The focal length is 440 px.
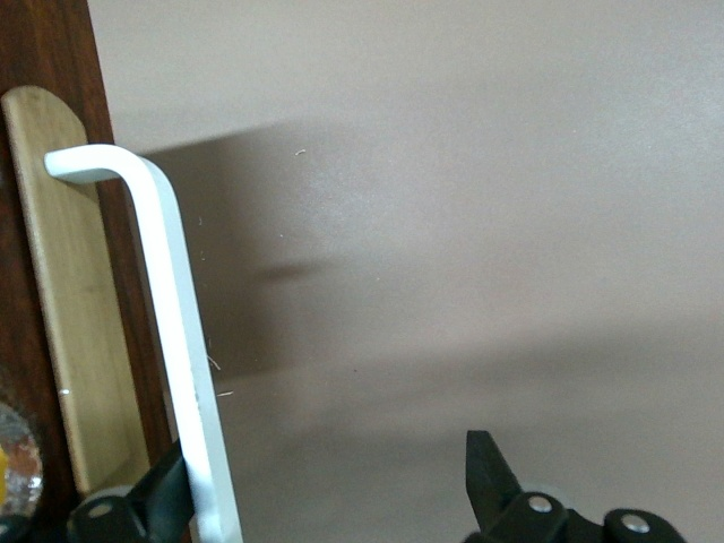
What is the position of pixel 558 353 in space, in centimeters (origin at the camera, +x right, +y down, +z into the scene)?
(12.2, 4.9, 27.7)

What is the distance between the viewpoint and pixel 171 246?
129mm

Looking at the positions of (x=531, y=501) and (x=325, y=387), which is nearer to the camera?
(x=531, y=501)

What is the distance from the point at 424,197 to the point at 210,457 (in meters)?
0.201

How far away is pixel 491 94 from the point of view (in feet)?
0.900

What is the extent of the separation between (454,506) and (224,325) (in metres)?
0.192

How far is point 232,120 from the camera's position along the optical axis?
0.287m

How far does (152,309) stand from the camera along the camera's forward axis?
0.180 metres

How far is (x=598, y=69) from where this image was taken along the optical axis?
0.883 ft

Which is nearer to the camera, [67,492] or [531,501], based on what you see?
[531,501]

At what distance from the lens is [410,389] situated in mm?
285

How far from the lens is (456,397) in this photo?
0.283 m

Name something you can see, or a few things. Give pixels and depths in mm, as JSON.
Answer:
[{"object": "handle", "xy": [171, 307], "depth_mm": 128}]

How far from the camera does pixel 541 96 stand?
27.2cm

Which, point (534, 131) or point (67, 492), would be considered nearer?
point (67, 492)

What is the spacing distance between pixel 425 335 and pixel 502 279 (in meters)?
0.060

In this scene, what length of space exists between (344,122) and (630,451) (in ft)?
0.912

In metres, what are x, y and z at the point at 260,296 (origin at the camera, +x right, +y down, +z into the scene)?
(-0.069, 0.014, 0.289)
